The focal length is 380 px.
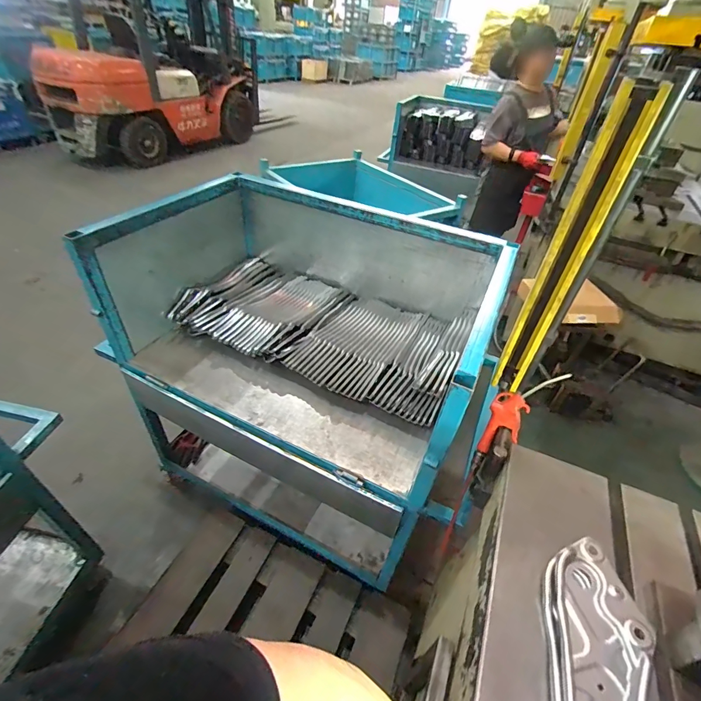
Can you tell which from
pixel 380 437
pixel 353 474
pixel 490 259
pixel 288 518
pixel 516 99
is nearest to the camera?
pixel 353 474

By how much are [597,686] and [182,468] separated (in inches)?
60.54

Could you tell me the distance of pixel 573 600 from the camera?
1.675 ft

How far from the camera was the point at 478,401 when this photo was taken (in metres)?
0.977

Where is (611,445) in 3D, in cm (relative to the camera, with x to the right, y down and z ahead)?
(160.2, 58.3, 230.2)

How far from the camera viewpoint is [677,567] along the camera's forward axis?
57.4cm

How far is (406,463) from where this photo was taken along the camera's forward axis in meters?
0.984

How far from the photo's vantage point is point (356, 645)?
121.7 cm

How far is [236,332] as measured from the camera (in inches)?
48.13

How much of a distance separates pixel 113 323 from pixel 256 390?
456 mm

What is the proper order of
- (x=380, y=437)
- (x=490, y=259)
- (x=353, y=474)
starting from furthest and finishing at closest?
(x=490, y=259)
(x=380, y=437)
(x=353, y=474)

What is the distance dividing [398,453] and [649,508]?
0.533 m

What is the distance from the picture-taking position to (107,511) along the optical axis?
1585 millimetres

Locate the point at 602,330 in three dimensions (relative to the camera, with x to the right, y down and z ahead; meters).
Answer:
(1.613, -0.125, 2.398)

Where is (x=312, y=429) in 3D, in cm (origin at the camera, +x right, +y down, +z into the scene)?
(-10.6, 22.0, 104.1)

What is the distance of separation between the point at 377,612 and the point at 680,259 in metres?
2.334

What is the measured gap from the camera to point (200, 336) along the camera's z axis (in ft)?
4.083

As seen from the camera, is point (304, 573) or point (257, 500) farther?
point (257, 500)

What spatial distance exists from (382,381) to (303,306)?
17.67 inches

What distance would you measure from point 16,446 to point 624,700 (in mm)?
1227

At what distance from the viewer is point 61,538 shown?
1.405m

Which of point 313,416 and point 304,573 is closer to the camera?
point 313,416

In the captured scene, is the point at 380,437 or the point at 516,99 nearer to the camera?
the point at 380,437
